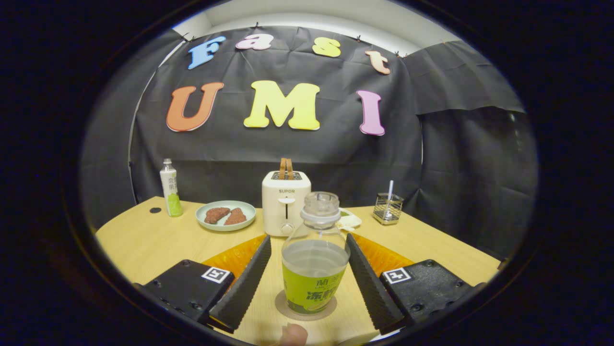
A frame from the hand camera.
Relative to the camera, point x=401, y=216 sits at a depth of 55.7 centimetres.
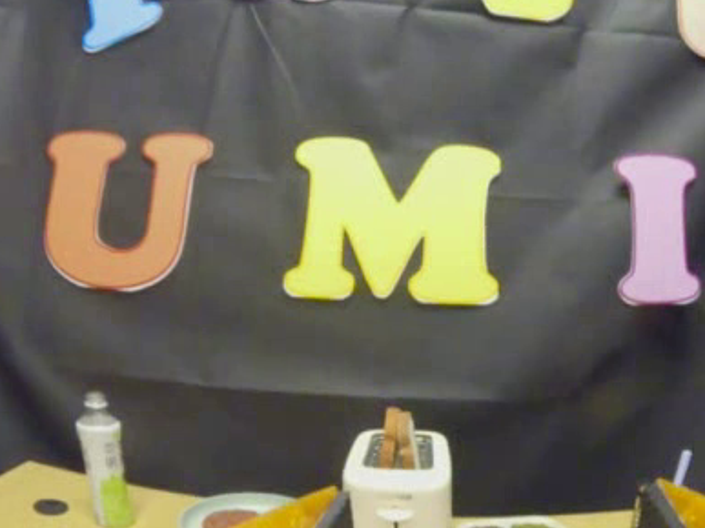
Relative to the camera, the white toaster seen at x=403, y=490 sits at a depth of 58.6 centimetres.
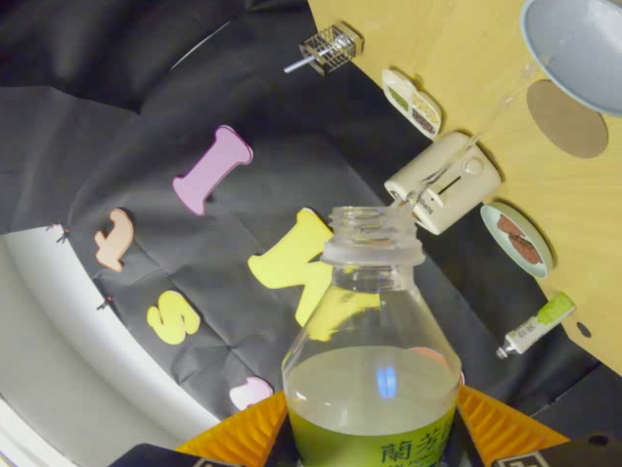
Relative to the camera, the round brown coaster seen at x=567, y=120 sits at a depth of 22.6 centimetres.
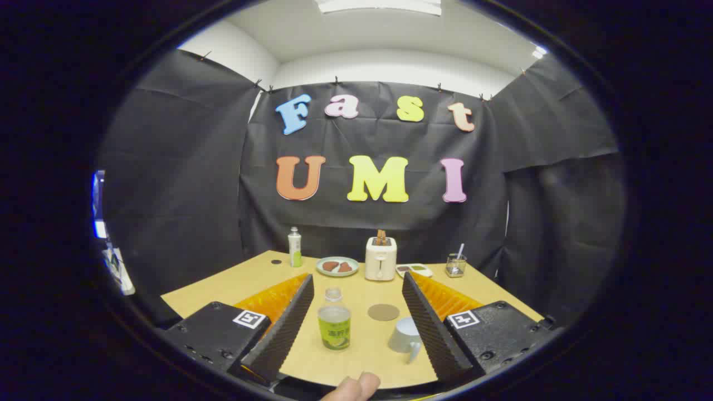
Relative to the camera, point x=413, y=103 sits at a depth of 102.4 centimetres.
